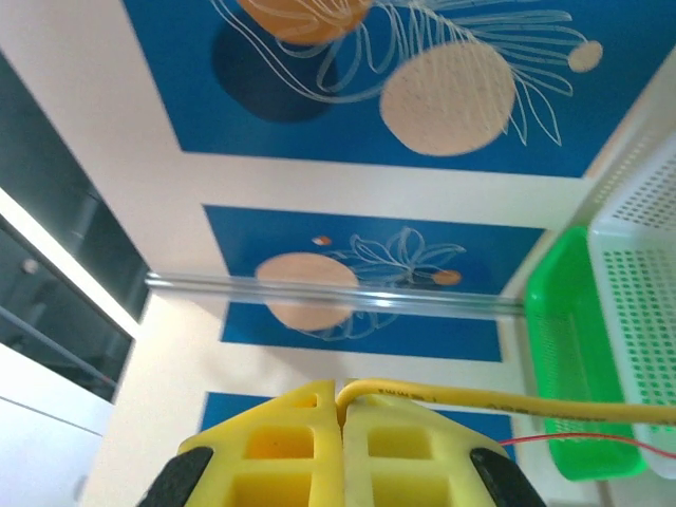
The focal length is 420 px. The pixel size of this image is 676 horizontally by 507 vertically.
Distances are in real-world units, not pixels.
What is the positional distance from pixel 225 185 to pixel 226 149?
0.09 metres

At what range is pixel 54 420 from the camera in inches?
87.89

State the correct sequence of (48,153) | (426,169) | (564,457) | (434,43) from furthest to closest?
(48,153) → (564,457) → (426,169) → (434,43)

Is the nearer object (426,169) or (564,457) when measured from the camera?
(426,169)

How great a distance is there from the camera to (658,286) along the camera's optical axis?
1.841 feet

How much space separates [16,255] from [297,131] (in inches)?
110.55

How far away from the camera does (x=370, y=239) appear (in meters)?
0.80

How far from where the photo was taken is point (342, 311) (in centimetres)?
95.5

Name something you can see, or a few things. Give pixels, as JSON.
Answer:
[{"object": "cable", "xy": [475, 399]}]

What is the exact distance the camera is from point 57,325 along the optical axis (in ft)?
8.29

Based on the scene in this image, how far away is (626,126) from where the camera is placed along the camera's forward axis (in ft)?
1.77

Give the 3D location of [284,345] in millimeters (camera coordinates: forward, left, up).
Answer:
(909, 112, -202)

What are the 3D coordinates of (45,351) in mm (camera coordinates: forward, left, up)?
(2396, 1690, -569)

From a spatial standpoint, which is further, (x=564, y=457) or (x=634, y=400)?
(x=564, y=457)

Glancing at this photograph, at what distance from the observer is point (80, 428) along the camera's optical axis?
2.45m

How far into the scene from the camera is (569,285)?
811 millimetres

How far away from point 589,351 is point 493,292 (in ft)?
0.72

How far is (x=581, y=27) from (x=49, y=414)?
9.004 ft
